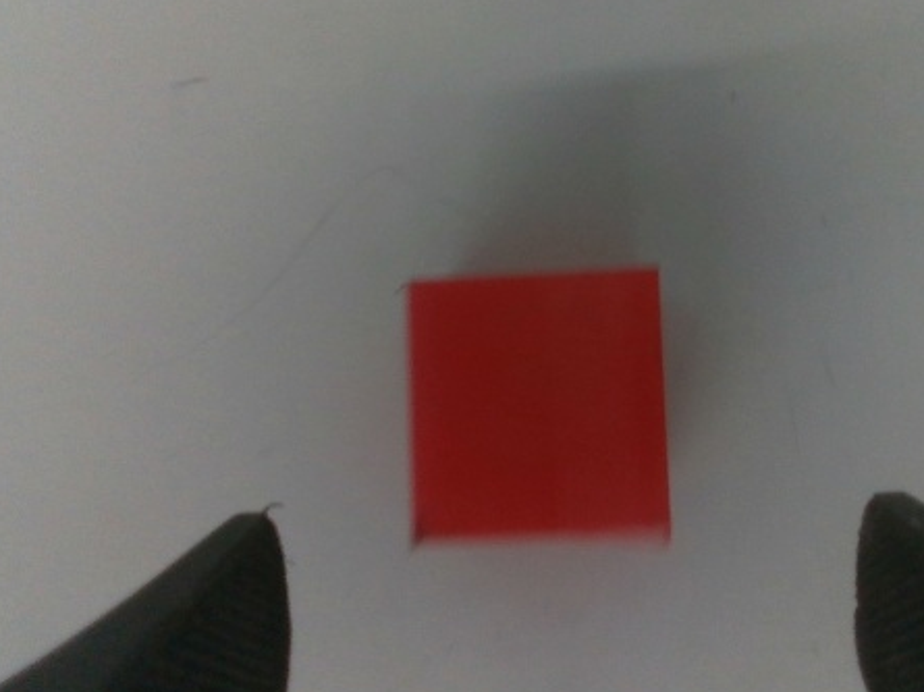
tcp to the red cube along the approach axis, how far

About 68 mm.

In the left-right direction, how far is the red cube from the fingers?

Left by 5 mm.

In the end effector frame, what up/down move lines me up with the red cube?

Up by 4 mm.

